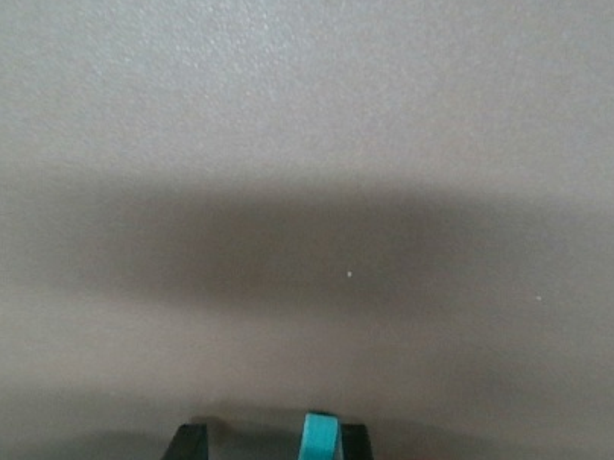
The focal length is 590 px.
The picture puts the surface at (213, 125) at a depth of 6 in.
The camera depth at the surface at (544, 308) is 6 in.
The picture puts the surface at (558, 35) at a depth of 6 in.
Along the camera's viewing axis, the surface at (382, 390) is 6 in out.
